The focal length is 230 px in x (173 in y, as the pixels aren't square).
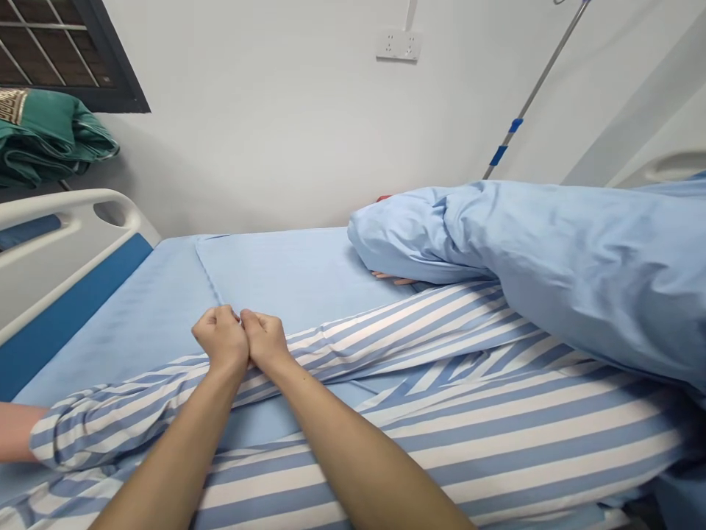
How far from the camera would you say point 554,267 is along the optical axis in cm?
31.7

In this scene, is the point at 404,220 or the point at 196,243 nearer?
the point at 404,220

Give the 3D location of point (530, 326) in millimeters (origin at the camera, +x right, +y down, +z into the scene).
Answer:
(271, 127, 397)

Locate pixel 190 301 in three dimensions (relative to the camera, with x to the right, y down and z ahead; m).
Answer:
(-0.382, 0.111, 0.487)

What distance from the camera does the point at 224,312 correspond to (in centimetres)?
27.7

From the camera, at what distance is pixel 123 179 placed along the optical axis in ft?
2.950

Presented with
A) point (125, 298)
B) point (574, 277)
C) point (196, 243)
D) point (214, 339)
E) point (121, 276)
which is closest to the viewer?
point (214, 339)

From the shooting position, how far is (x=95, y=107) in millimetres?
685

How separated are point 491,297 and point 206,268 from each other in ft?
2.250

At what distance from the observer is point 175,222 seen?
1.119 metres

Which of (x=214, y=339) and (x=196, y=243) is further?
(x=196, y=243)

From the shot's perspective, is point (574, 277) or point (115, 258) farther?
point (115, 258)

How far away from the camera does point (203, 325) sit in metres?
0.268

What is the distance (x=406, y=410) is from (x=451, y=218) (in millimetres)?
413

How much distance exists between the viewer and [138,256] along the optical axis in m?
0.601

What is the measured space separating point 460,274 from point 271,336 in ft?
1.369

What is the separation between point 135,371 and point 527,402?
0.573 m

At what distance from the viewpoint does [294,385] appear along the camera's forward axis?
0.821ft

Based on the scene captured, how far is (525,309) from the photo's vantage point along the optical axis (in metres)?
0.386

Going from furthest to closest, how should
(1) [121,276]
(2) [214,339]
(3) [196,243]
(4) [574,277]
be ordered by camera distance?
(3) [196,243] → (1) [121,276] → (4) [574,277] → (2) [214,339]

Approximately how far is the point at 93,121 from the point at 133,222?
22.50 inches

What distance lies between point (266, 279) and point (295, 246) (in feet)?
0.710

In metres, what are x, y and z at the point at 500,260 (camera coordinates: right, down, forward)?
(0.215, -0.010, 0.373)
